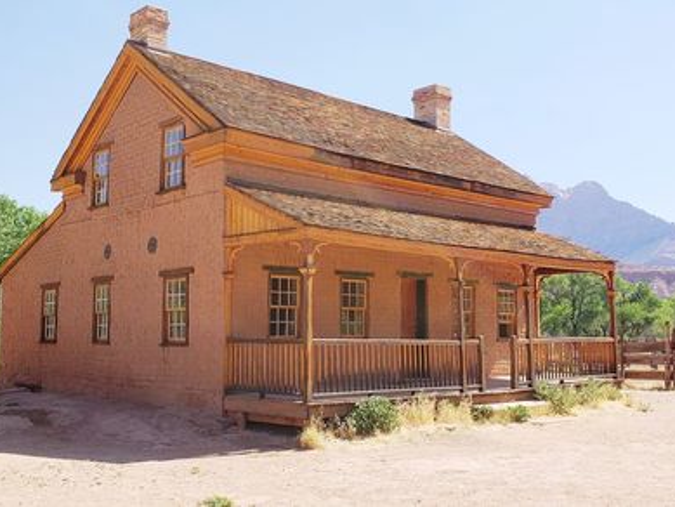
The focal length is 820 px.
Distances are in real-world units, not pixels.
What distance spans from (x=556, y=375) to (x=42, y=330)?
12453 millimetres

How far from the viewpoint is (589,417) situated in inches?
636

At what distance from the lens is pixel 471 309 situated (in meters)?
19.8

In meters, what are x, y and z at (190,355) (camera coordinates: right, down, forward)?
(-2.80, 1.92, 15.54)

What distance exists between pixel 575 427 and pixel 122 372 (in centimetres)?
923

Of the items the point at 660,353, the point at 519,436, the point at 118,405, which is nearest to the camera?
the point at 519,436

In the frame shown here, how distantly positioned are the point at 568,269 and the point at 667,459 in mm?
8872

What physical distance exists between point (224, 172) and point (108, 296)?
4.78m

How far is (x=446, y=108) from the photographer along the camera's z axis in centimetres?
2516

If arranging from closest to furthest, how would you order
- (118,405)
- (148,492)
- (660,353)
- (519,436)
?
1. (148,492)
2. (519,436)
3. (118,405)
4. (660,353)

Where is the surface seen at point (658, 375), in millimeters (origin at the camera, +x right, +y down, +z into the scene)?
(9229, 3516, 23428)

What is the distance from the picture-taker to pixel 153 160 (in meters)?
17.4

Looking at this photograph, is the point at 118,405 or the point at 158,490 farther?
the point at 118,405

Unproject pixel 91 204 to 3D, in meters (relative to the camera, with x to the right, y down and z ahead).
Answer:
(-5.80, -1.16, 19.31)

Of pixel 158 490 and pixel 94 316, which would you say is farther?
pixel 94 316

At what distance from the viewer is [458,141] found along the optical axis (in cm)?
2434

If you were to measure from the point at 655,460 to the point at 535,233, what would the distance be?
35.3 feet

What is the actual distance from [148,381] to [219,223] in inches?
150

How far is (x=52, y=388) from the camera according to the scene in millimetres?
19660

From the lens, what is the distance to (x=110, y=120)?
744 inches

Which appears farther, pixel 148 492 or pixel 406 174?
pixel 406 174

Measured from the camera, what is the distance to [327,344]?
1352cm

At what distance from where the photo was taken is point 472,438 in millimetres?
13269
